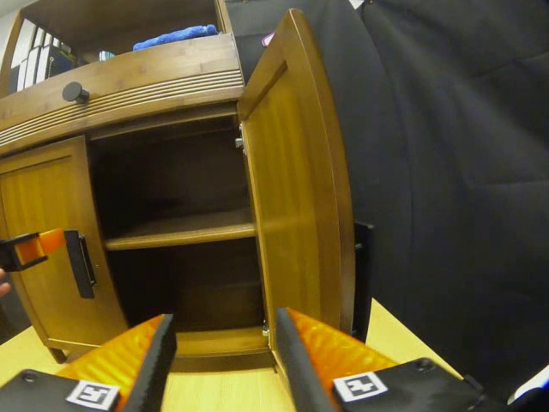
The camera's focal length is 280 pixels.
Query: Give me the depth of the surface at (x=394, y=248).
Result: 40.7 in
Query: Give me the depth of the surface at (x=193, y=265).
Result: 32.5 in
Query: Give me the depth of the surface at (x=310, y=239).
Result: 8.6 in
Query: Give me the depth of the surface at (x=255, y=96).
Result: 11.1 in
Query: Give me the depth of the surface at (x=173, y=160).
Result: 28.1 in
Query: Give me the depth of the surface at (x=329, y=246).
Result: 7.2 in
